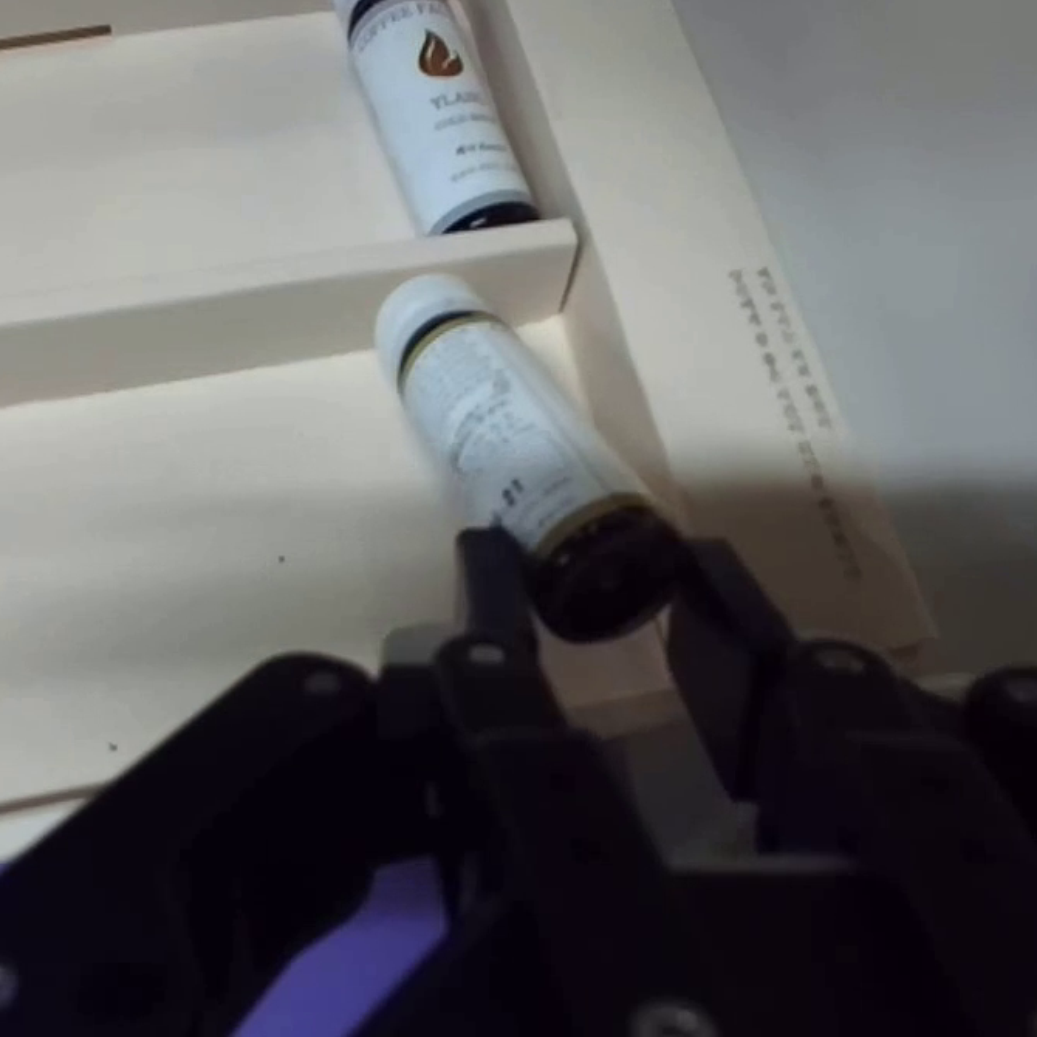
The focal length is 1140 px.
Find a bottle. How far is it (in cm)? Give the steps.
Location: (427, 95)
Endpoints: (370, 109), (474, 68)
Size in pixels = sqrt((474 - 370)**2 + (109 - 68)**2) = 112 px
True size ~ 2.3 cm
Depth = focal length * true size / size in pixels = 1140 * 2.3 / 112 = 23.4 cm
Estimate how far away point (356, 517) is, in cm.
21.7
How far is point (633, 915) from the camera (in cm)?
7.9
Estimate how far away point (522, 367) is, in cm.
19.5
